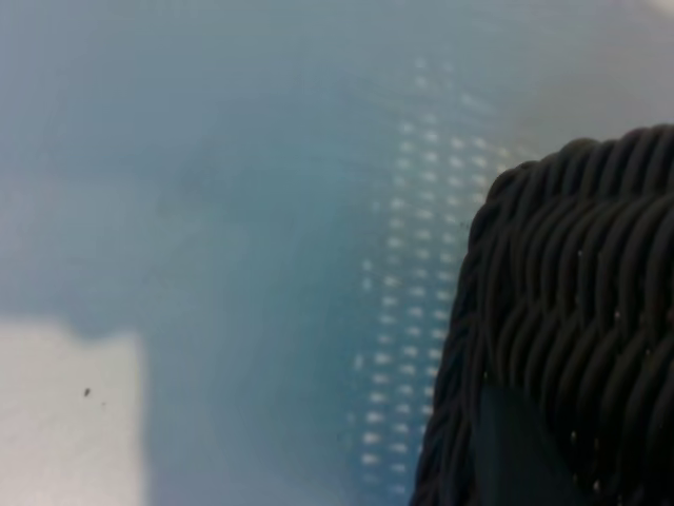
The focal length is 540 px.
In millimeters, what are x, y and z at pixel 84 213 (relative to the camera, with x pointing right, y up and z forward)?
(-76, 7, 160)

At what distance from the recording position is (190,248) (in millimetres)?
177

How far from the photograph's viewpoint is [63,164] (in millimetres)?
156

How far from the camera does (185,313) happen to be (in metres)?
0.18

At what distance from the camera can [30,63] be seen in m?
0.15

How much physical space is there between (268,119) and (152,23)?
1.79 inches

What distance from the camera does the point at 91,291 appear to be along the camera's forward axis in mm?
162

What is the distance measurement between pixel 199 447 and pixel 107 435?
3.0cm

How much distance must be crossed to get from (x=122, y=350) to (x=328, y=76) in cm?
11.4

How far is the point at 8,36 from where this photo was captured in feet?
0.48

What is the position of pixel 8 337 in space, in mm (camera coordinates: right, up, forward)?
(-92, -27, 152)

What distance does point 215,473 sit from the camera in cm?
18.7

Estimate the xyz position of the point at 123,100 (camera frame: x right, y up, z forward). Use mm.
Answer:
(-66, 41, 164)

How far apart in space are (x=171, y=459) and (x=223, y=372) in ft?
0.10

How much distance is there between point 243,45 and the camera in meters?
0.18

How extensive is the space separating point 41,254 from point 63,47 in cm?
5.9

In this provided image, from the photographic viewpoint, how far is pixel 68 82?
156mm

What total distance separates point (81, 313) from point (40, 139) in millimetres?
51
